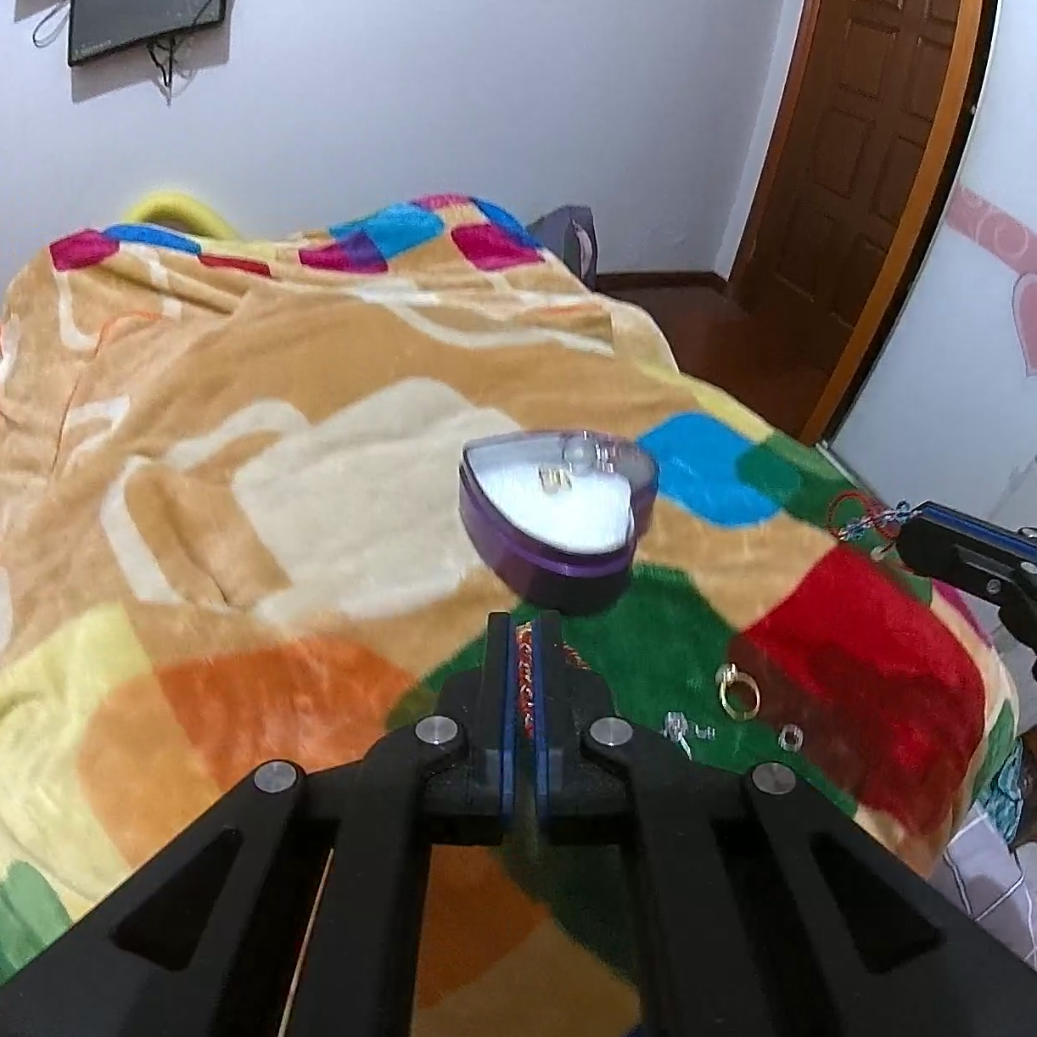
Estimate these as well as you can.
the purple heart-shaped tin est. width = 0.090 m.
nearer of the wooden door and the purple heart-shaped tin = The purple heart-shaped tin.
